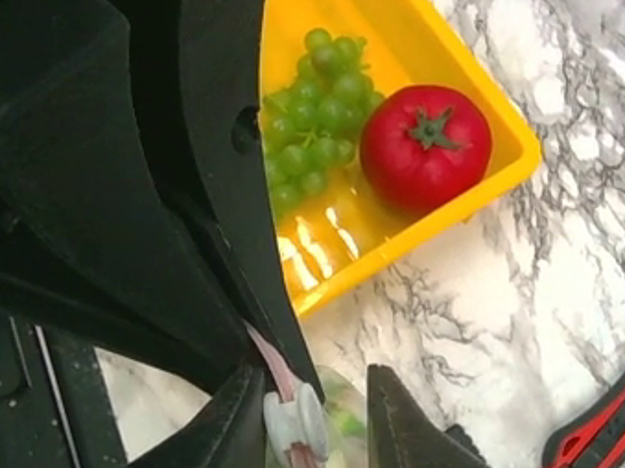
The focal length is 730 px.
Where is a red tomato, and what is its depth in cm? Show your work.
Pixel: (426, 139)
Edges: (369, 179), (480, 110)
Span in the image = √((480 - 369)² + (179 - 110)²) = 131 px
Real span ≈ 7.9 cm
Distance = focal length × real span / span in the image = 730 × 7.9 / 131 = 44.0 cm
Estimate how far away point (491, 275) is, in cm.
48.1
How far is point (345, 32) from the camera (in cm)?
51.8
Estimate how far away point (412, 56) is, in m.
0.490
